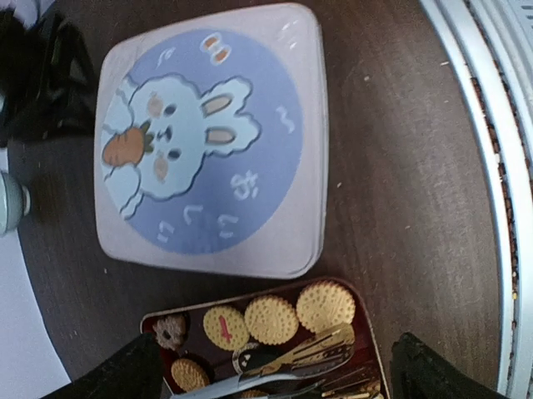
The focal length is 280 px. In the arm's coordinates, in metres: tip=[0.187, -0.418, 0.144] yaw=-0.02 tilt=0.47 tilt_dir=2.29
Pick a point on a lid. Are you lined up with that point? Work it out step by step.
Lid: pixel (211, 160)
Spot straight below the gripper: (330, 261)
Offset right in the image: about -0.064 m
Offset up in the image: about 0.076 m
Image right, in the arm's axes = (cos(yaw), sin(yaw)) = (cos(-0.02), sin(-0.02)) = (1.000, -0.020)
Image up, in the arm's axes = (-sin(yaw), cos(yaw)) = (0.020, 1.000)
Move = offset right * image right + offset up * image up = -0.064 * (1.000, -0.020) + 0.076 * (0.020, 1.000) = (-0.062, 0.077) m
Target = tip + move = (0.187, -0.418) + (-0.062, 0.077) = (0.125, -0.341) m
Distance to move = sqrt((-0.062)^2 + 0.077^2) = 0.099 m
Lined up (within 0.02 m)? 0.099 >= 0.02, so no
